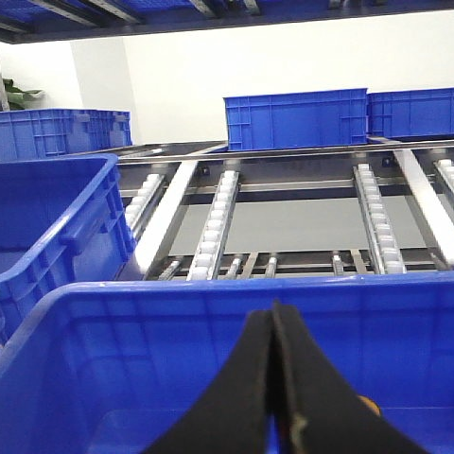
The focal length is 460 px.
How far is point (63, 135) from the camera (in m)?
1.375
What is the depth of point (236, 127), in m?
1.322
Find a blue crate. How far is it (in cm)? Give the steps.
Pixel: (318, 118)
Endpoints: (228, 125), (364, 115)
Span in pixels = sqrt((364 - 228)^2 + (125 - 115)^2) = 136 px
True span ≈ 38.3 cm
Depth = focal length * true span / span in pixels = 460 * 38.3 / 136 = 129.5 cm
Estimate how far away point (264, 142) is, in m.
1.333
